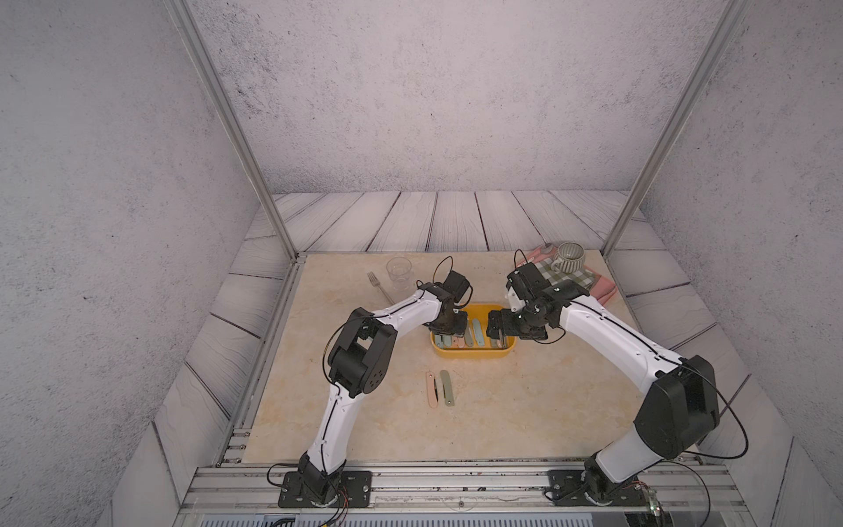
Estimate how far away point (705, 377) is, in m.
0.447
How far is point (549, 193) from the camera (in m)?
1.087
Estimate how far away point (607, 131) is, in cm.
93.0
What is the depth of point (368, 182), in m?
1.057
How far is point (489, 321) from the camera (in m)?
0.785
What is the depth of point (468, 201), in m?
1.111
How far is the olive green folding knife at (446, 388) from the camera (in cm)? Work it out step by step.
Real span ≈ 9.8 cm
Opposite edges: (443, 370), (450, 405)
Apparent span = sqrt((450 - 443)^2 + (405 - 370)^2) = 36 px
Focal length ≈ 330 px
Depth = focal length * real span / apparent span = 330 * 9.8 / 36 = 89.8 cm
